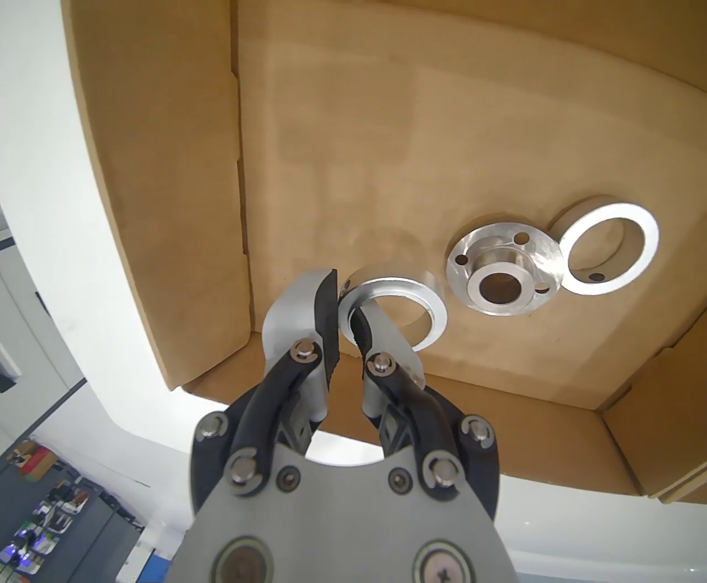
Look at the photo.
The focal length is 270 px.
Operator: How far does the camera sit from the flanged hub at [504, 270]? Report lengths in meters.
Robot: About 0.123 m
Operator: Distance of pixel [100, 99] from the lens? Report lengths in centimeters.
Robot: About 8.3 cm
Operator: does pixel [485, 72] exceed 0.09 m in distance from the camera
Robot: Yes
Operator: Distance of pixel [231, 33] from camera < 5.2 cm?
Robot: No
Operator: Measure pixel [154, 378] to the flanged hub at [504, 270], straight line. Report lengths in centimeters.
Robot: About 35.5 cm
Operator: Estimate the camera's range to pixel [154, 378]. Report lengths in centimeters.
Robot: About 29.4 cm
